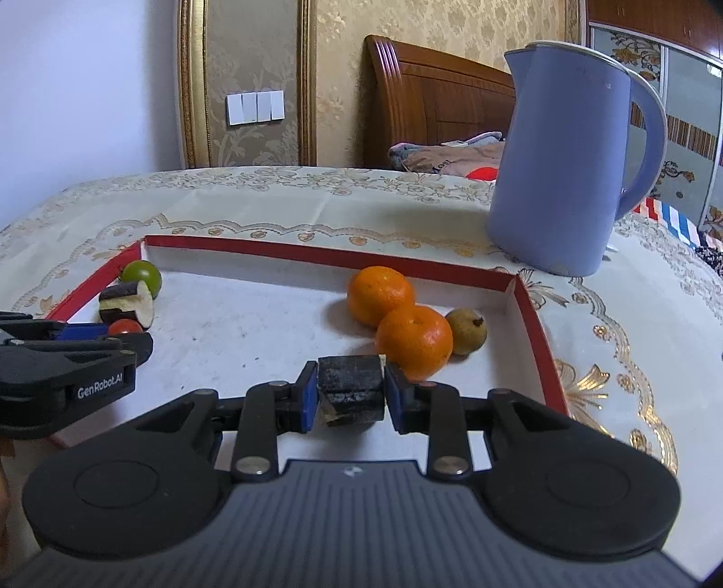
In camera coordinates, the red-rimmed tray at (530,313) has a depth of 19.3 centimeters.
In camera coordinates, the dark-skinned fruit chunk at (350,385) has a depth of 12.9 centimeters.
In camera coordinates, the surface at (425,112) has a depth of 114.5 centimeters.
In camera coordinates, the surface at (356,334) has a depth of 22.0 centimeters.
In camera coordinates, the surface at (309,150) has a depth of 102.1 centimeters.
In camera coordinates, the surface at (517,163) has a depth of 30.2 centimeters.
